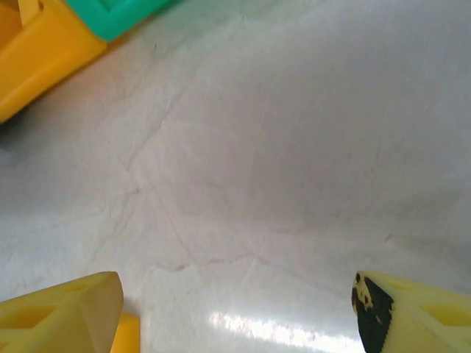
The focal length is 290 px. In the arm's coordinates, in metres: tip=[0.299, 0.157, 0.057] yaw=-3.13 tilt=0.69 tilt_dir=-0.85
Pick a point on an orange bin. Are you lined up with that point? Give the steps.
Orange bin: pixel (46, 42)
Going straight down, the gripper lands at: (283, 257)
Error right in the image: about -0.114 m
Error up in the image: about 0.111 m
Image right, in the arm's axes = (cos(yaw), sin(yaw)) = (cos(-3.13), sin(-3.13)) = (-1.000, -0.012)
Image up, in the arm's axes = (-sin(yaw), cos(yaw)) = (0.012, -1.000)
Move = error right * image right + error up * image up = -0.114 * (-1.000, -0.012) + 0.111 * (0.012, -1.000) = (0.115, -0.110) m
Target = tip + move = (0.299, 0.157) + (0.115, -0.110) = (0.414, 0.047) m
Length of the move = sqrt(0.115^2 + (-0.110)^2) = 0.159 m
Lined up (within 0.02 m)? 0.159 >= 0.02, so no
